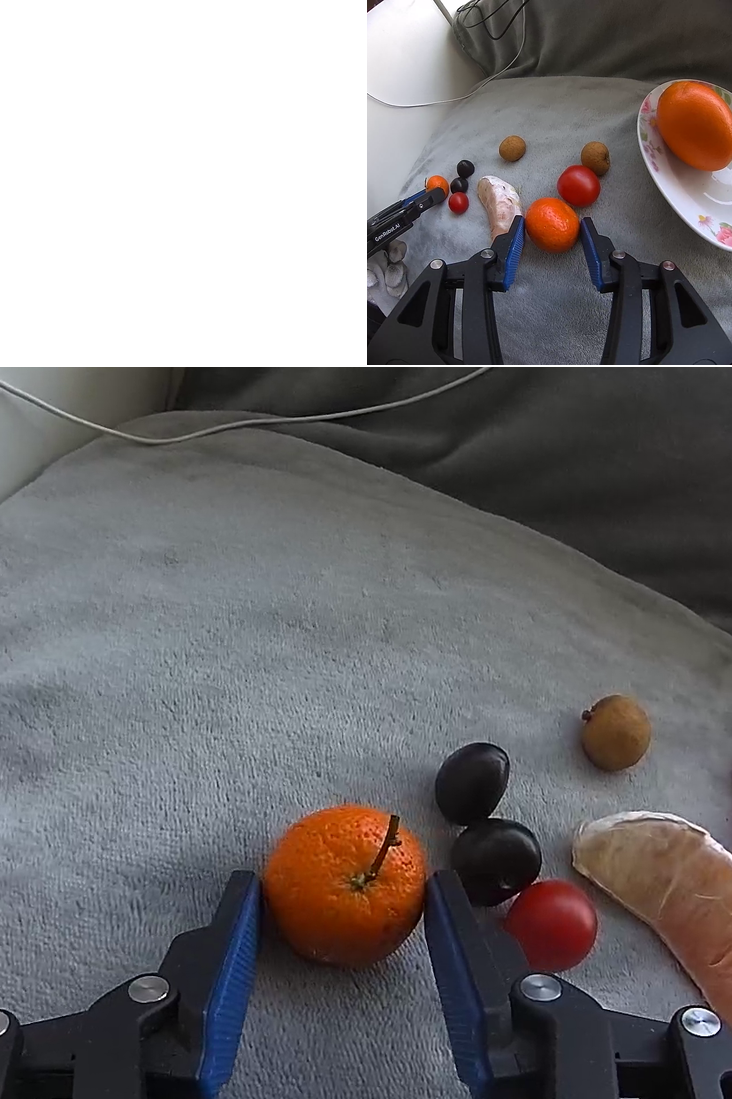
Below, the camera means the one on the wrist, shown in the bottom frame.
Q1. The peeled pomelo segment @ [700, 918] and the dark grey cushion @ [532, 424]: which of them is farther from the lens?
A1. Farther: the dark grey cushion

Q2. teleop here, will the stemmed mandarin @ [346, 883] fit between the pads at 20 mm open?
A2. No.

Q3. distance camera the stemmed mandarin @ [346, 883]
Roughly is fine.
A3. Roughly 108 mm from the viewpoint.

